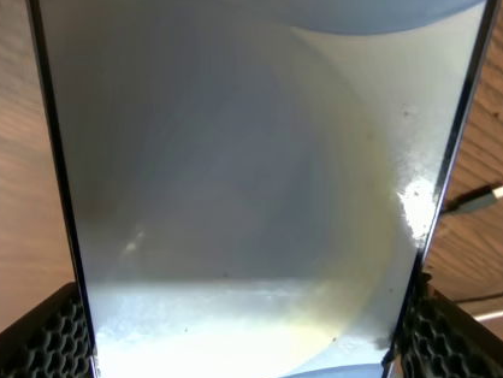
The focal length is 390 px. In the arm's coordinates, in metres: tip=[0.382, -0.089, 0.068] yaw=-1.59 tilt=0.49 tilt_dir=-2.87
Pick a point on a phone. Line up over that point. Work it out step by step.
Phone: pixel (260, 74)
Spot straight below the gripper: (229, 305)
Gap right in the image ≈ 0.008 m
Gap up in the image ≈ 0.054 m
Image right, in the arm's axes = (cos(yaw), sin(yaw)) = (cos(-1.59), sin(-1.59)) = (-0.019, -1.000)
Image up, in the arm's axes = (-sin(yaw), cos(yaw)) = (1.000, -0.019)
Move = gap right × image right + gap up × image up = 0.008 × (-0.019, -1.000) + 0.054 × (1.000, -0.019) = (0.054, -0.009) m
New position = tip + move = (0.382, -0.089) + (0.054, -0.009) = (0.436, -0.098) m
Distance to move = √(0.054² + (-0.009)²) = 0.055 m
Lined up already (within 0.02 m)? 0.055 ≥ 0.02, so no
